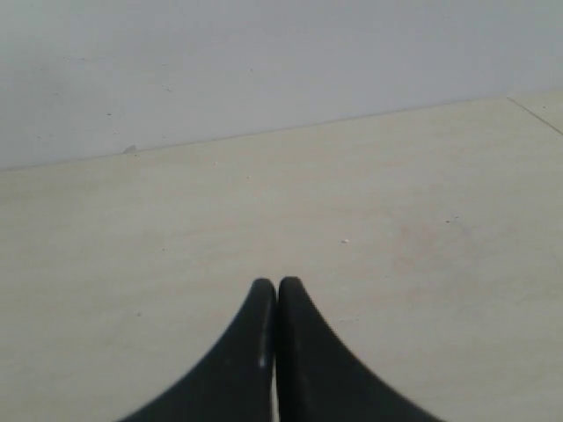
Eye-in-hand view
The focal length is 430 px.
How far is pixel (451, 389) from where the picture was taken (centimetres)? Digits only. 27.7
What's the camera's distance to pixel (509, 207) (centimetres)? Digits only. 42.9
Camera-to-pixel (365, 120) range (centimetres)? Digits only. 66.0
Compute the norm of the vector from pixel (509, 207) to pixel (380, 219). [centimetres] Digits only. 12.4
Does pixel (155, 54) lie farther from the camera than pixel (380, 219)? yep
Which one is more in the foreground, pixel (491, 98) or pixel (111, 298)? pixel (111, 298)
